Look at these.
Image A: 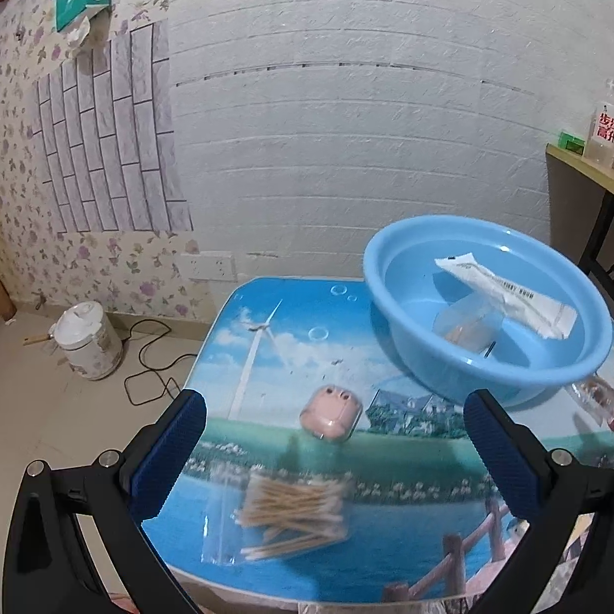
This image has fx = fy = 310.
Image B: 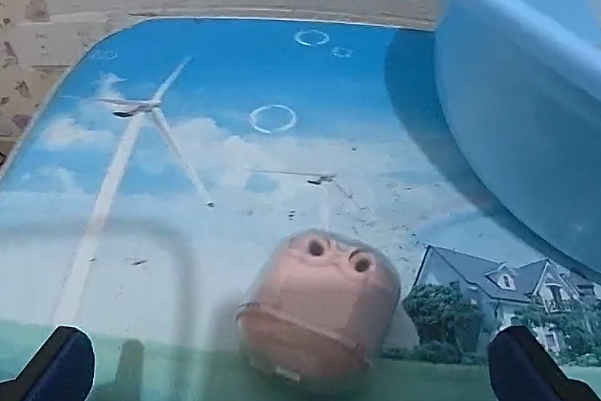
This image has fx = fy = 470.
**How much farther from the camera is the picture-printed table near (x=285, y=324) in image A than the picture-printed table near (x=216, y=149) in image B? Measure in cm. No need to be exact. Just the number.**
14

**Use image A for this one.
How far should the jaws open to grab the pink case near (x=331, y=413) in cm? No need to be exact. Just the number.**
4

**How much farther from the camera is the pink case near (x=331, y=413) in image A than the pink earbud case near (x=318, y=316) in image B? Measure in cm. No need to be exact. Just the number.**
10

